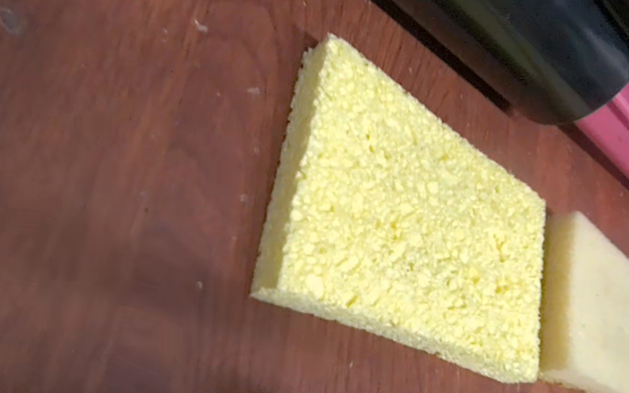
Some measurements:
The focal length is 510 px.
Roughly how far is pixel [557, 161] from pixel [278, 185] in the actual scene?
Looks like 17.1 cm.
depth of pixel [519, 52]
18.5 cm from the camera.
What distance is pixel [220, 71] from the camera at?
About 15.0 cm.
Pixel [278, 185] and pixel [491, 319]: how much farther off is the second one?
by 2.5 cm
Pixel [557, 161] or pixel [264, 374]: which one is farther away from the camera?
Pixel [557, 161], by depth.
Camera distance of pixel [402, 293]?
About 15.0 cm.
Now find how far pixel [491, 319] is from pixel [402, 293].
approx 4.5 cm
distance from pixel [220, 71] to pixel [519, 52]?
roughly 10.8 cm
